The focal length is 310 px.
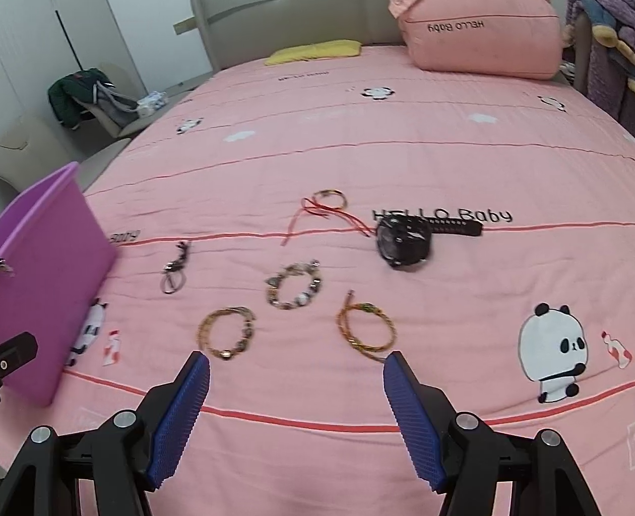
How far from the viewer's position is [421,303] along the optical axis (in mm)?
297

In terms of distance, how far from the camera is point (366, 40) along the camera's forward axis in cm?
136.4

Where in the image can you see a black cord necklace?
[175,268]

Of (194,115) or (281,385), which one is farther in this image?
(194,115)

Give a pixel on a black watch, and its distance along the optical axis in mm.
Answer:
(406, 242), 315 mm

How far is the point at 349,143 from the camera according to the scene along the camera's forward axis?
568 millimetres

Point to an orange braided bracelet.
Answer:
[366, 327]

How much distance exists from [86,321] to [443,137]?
27.53 inches

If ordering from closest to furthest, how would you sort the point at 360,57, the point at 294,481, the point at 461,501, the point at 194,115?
the point at 461,501
the point at 294,481
the point at 194,115
the point at 360,57

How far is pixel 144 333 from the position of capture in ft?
1.07

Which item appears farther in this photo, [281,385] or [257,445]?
[281,385]

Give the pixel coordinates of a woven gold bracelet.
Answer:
(228, 331)

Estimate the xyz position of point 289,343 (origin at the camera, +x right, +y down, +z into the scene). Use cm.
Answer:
(-2.6, 8.1, 28.7)

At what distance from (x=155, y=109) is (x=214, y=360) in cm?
150.0

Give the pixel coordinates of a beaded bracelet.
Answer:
[292,285]

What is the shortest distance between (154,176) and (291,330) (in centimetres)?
57.6

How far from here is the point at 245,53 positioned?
4.853 feet

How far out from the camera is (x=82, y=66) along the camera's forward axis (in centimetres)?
121.8

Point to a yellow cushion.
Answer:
(315, 51)

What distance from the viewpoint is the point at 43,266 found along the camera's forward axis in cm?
28.7

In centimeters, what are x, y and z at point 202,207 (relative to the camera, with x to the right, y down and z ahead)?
(-19.5, -8.9, 49.8)

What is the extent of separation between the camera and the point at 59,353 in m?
0.30

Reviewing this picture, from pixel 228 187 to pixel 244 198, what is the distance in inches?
2.50
